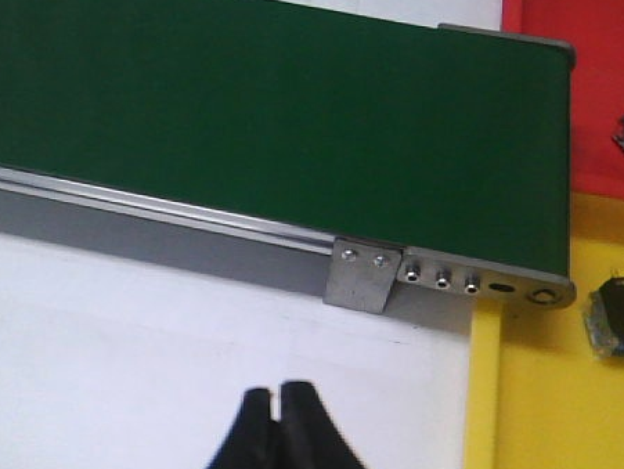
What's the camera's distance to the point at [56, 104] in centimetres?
35.4
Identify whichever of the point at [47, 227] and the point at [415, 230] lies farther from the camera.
point at [47, 227]
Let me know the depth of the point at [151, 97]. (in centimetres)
36.1
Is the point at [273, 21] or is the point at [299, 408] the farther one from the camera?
point at [273, 21]
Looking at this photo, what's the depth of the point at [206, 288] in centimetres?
38.3
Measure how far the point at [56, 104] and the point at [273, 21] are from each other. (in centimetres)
13.1
